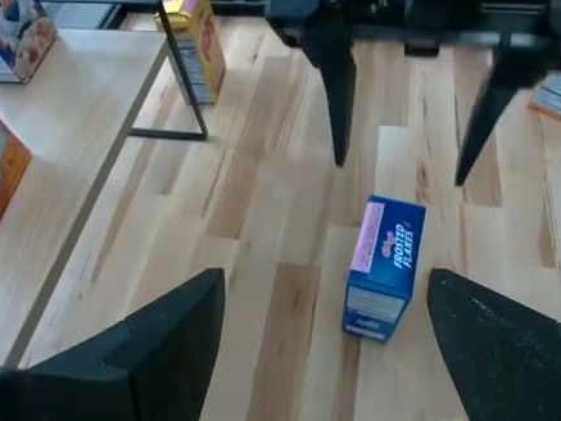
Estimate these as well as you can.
how far away is the spot at pixel (141, 411) from the spot at pixel (113, 300)
(Unit: centimeters) A rough figure will do. ~38 cm
If I'm looking through this camera, how far away is the spot at pixel (49, 60) in centimeters? A rough figure will do. ~38 cm
How far from the camera would you say the spot at pixel (505, 42) is in centimeters? A rough figure will do. ~21 cm
